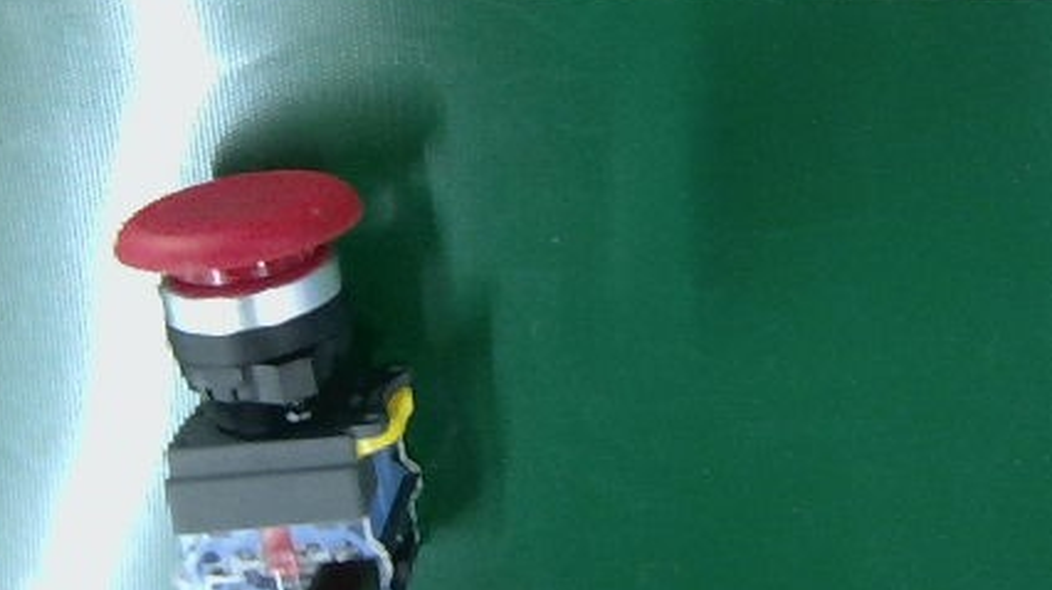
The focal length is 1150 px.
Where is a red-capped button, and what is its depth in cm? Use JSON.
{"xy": [253, 230], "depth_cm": 18.2}
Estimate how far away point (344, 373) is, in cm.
20.5
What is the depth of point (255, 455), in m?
0.187
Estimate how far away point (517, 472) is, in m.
0.217
